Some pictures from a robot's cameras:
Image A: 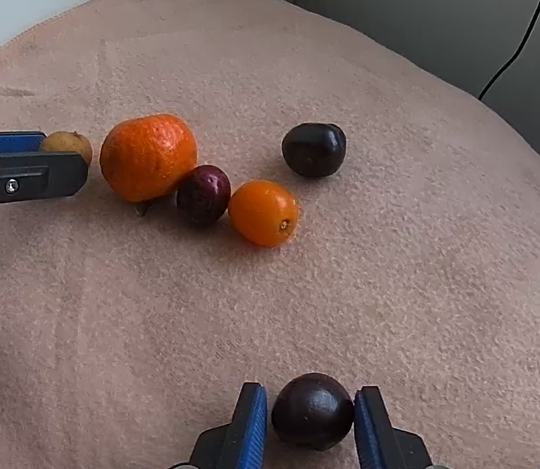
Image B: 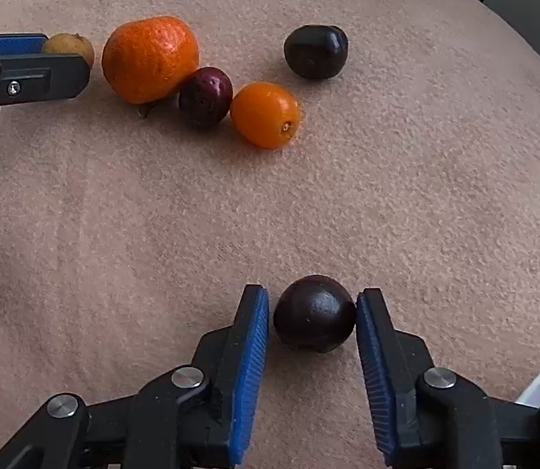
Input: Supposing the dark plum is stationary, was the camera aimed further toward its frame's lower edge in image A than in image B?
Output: no
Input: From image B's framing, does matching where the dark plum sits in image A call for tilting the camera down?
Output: no
